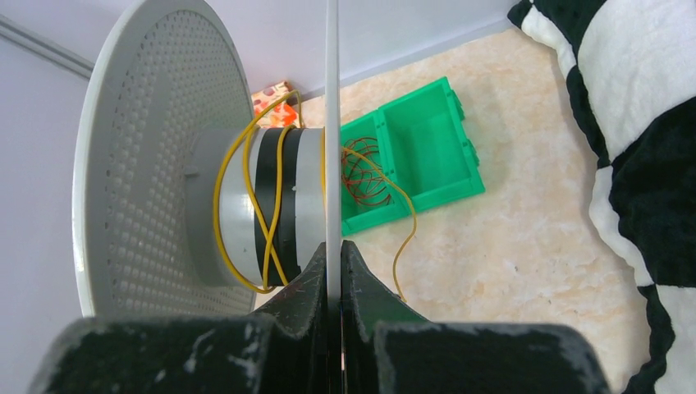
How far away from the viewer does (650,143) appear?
320 millimetres

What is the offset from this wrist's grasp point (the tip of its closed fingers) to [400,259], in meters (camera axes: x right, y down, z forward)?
(0.090, 0.078, 0.433)

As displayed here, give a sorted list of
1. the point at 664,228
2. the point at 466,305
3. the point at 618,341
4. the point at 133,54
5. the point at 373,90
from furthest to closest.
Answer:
the point at 373,90 > the point at 466,305 > the point at 618,341 > the point at 664,228 > the point at 133,54

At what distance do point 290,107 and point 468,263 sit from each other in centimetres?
51.1

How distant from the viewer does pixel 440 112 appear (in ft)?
1.996

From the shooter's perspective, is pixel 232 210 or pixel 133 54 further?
pixel 232 210

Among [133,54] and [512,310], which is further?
[512,310]

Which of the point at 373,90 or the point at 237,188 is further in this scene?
the point at 373,90

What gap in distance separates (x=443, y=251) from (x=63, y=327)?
28.73 inches

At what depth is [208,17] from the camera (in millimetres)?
163

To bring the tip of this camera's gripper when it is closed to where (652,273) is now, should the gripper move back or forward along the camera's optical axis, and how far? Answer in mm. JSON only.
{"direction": "forward", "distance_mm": 191}

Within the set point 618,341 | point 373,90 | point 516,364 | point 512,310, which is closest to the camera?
point 516,364

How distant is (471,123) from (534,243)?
21.7cm

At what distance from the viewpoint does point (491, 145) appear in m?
0.553

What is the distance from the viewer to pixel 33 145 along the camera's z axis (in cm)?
67.8

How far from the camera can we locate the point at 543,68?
1.787 ft

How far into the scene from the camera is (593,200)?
422mm

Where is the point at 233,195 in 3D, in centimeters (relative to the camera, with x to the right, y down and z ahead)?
(-5.1, -0.2, 15.7)

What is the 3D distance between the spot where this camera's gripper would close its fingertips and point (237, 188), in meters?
0.053

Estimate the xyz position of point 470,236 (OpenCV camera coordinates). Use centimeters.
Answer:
(18.4, 5.6, 53.1)

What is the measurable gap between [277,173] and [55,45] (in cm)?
84.8

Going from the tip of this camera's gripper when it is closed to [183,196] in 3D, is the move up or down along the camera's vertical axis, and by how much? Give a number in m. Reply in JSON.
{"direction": "up", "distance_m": 0.022}

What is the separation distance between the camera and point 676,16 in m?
0.307

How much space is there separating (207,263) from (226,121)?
0.077 metres

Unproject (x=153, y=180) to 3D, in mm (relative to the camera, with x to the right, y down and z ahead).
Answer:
(-69, -7, 125)

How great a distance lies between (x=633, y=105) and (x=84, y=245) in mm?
434

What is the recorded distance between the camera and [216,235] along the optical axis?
0.154 metres
